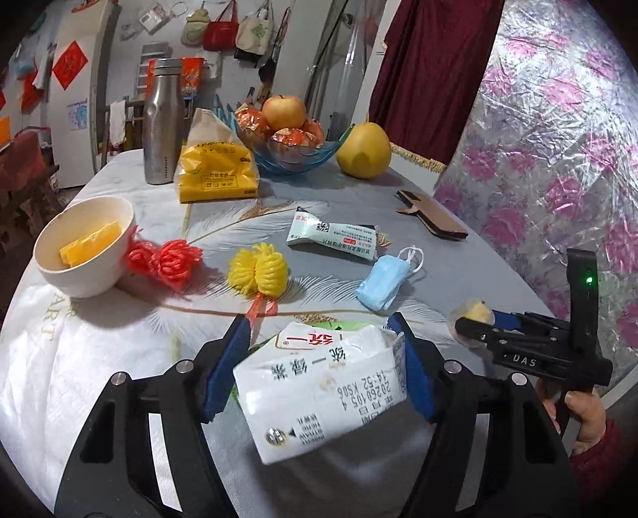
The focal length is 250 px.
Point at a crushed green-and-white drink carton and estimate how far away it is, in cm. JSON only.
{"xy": [322, 381], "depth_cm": 8.4}
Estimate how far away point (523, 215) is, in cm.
44.9
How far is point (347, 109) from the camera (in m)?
1.29
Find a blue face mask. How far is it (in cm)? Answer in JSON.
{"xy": [383, 281], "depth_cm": 22.5}
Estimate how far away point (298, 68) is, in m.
1.72
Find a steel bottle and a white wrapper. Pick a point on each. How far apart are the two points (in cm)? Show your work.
Steel bottle: at (161, 128), depth ~ 28.4 cm
White wrapper: at (333, 239), depth ~ 26.1 cm
Offset in the image plane ~ 31.7 cm
Depth offset = 28.4 - 26.1 = 2.3 cm
Distance = sqrt(offset in the image plane**2 + depth offset**2) = sqrt(31.7**2 + 2.3**2) = 31.8 cm
